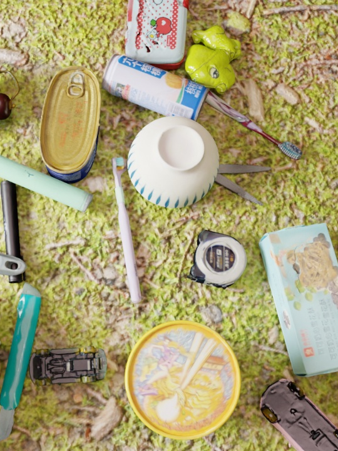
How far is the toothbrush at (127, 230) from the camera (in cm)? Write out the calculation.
Opposite edges: (117, 157), (135, 303)
Real span across the view ≈ 18.6 cm
Apparent span = √((135 - 117)² + (303 - 157)²) = 147 px
Focal length ≈ 570 px
Distance from the camera = focal length × real span / apparent span = 570 × 18.6 / 147 = 72.1 cm
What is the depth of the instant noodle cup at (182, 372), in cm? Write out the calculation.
Opposite edges: (182, 320), (182, 439)
Real span across the view ≈ 13.2 cm
Apparent span = 439 - 320 = 119 px
Distance from the camera = focal length × real span / apparent span = 570 × 13.2 / 119 = 63.2 cm
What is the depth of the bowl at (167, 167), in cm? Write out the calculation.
Opposite edges: (126, 162), (219, 162)
Real span across the view ≈ 11.5 cm
Apparent span = 219 - 126 = 93 px
Distance from the camera = focal length × real span / apparent span = 570 × 11.5 / 93 = 70.5 cm
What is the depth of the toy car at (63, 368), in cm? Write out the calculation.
Opposite edges: (28, 367), (106, 363)
Real span across the view ≈ 9.2 cm
Apparent span = √((106 - 28)² + (367 - 363)²) = 78 px
Distance from the camera = focal length × real span / apparent span = 570 × 9.2 / 78 = 67.2 cm
